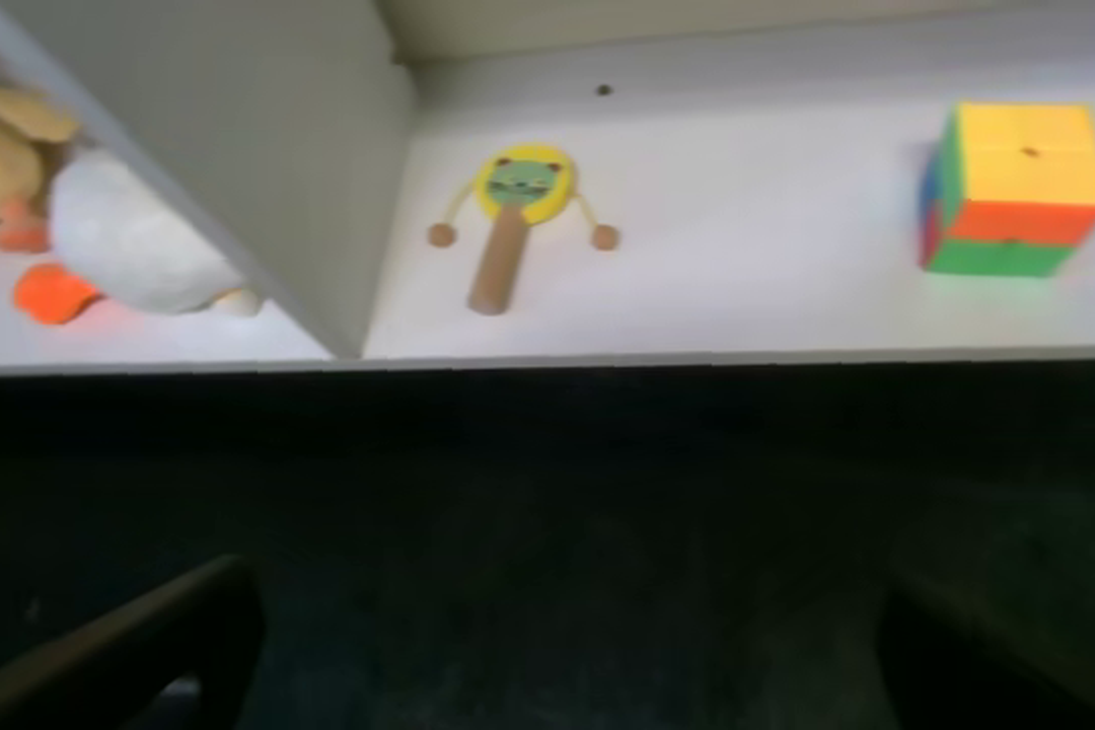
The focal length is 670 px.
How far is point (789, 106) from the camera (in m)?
0.351
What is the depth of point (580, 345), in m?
0.306
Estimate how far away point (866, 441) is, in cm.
35.9
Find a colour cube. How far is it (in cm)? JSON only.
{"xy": [1016, 201], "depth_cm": 24.9}
